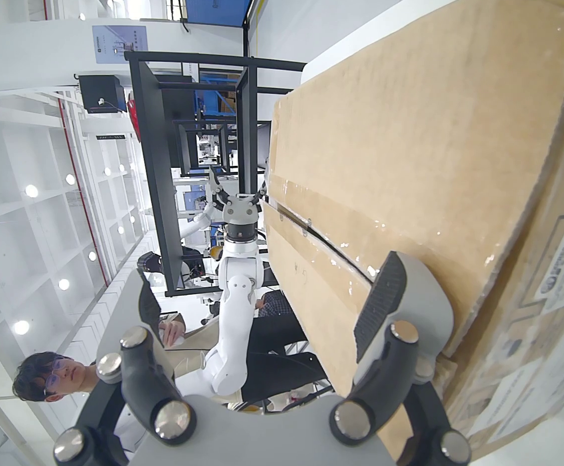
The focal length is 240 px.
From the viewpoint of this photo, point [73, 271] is four hundred ten centimetres away.
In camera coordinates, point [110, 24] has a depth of two hundred eighty centimetres.
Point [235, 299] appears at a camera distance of fifty-three centimetres.
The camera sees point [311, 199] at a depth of twenty centimetres.
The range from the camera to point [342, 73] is fifteen centimetres.
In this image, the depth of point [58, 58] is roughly two hundred seventy-five centimetres.
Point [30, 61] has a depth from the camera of two hundred sixty-six centimetres.
